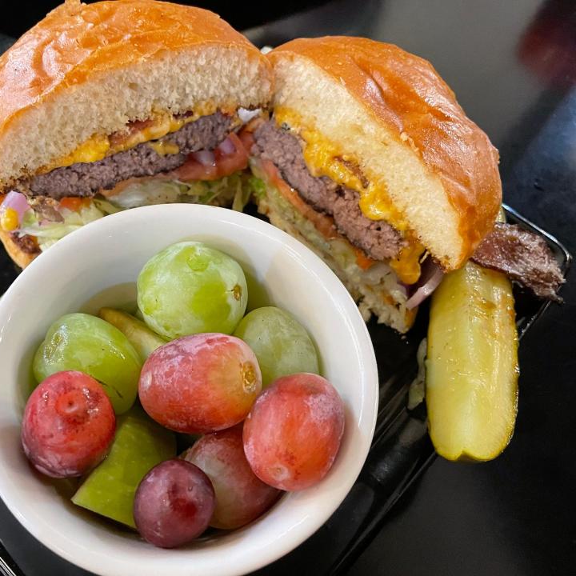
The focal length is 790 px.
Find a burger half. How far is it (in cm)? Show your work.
Pixel: (374, 169)
Endpoints: (298, 39), (439, 277)
Span in pixels = √((439 − 298)² + (277 − 39)²) = 277 px
Real span ≈ 9.9 cm
Depth = focal length × real span ÷ span in pixels = 790 × 9.9 ÷ 277 = 28.2 cm
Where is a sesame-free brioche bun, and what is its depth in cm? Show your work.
Pixel: (397, 135)
Endpoints: (298, 39), (491, 226)
Span in pixels = √((491 − 298)² + (226 − 39)²) = 269 px
Real span ≈ 9.3 cm
Depth = focal length × real span ÷ span in pixels = 790 × 9.3 ÷ 269 = 27.3 cm
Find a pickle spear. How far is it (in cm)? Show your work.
Pixel: (471, 364)
Endpoints: (470, 460), (473, 263)
Span in pixels = √((473 − 470)² + (460 − 263)²) = 197 px
Real span ≈ 6.5 cm
Depth = focal length × real span ÷ span in pixels = 790 × 6.5 ÷ 197 = 26.1 cm
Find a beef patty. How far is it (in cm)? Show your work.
Pixel: (130, 162)
Endpoints: (29, 195), (232, 125)
Span in pixels = √((232 − 29)² + (195 − 125)²) = 215 px
Real span ≈ 8.3 cm
Depth = focal length × real span ÷ span in pixels = 790 × 8.3 ÷ 215 = 30.5 cm
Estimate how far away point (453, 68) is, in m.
0.408
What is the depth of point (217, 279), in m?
0.226
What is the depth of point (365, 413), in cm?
21.4
